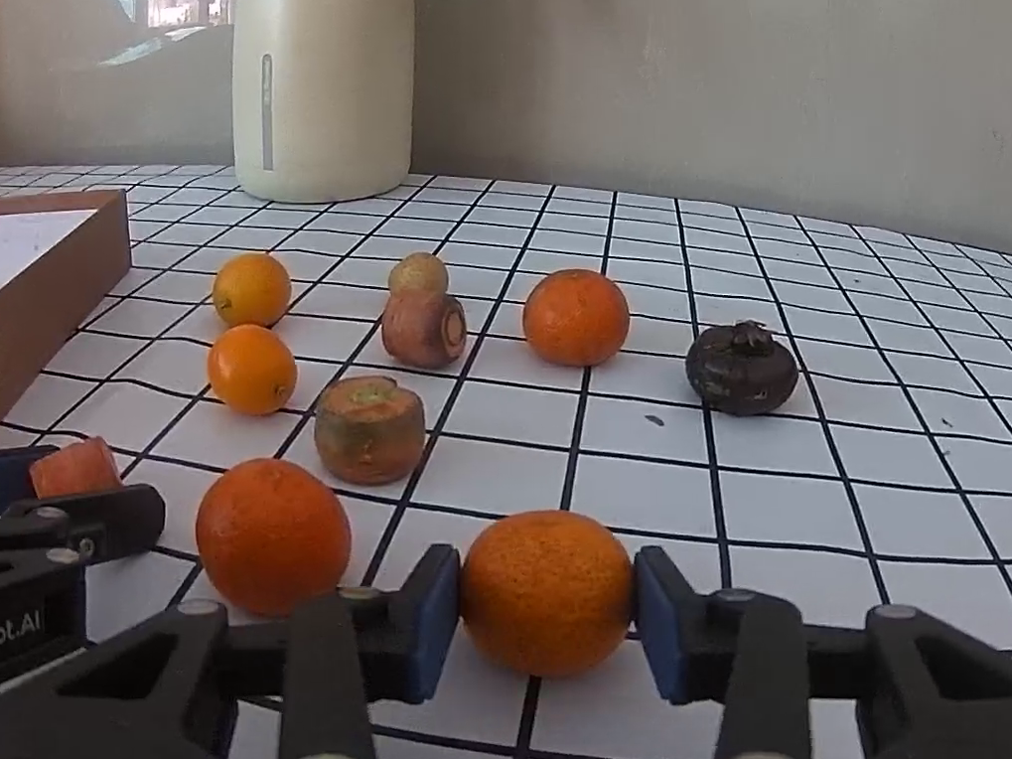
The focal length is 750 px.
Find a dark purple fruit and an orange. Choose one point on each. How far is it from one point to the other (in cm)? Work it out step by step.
Dark purple fruit: pixel (742, 368), depth ≈ 26.9 cm
Orange: pixel (548, 591), depth ≈ 13.3 cm
Difference in the image plane ≈ 8.5 cm
Depth difference = 26.9 − 13.3 = 13.6 cm
Total distance = √(difference in the image plane² + depth difference²) = √(8.5² + 13.6²) = 16.0 cm
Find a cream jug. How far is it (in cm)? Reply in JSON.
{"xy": [326, 10], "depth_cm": 43.0}
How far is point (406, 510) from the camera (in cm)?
21.7
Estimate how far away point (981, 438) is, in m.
0.274
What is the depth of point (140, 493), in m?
0.180
